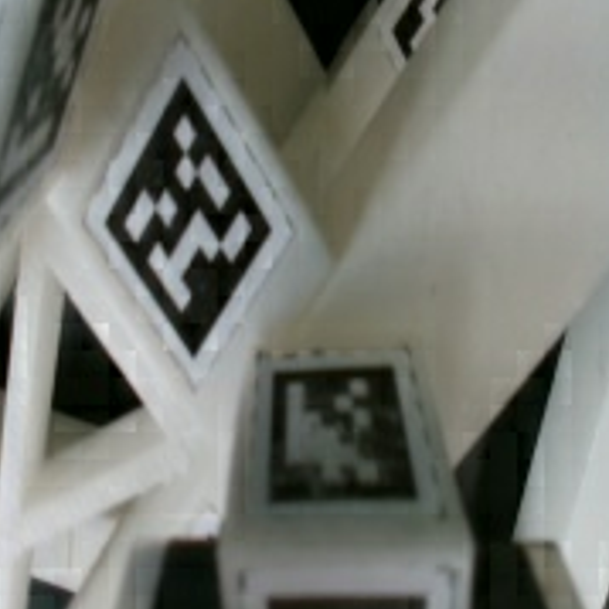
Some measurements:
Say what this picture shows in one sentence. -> A blurry close-up of white parts carrying square black-and-white fiducial markers, with a tagged block-like piece at the bottom centre.
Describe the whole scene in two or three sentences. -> Off-white parts and slanted bars fill the view, with dark gaps showing between them. A black-and-white coded marker appears as a diamond at the upper left, another is on a blocky piece at the bottom centre, and others are partly visible at the top and left edges. The image is soft and blurry, especially close to the camera.
Quick one: depth of the tagged cubes at pixel (199, 205) (centimetres)? Number only. -> 9
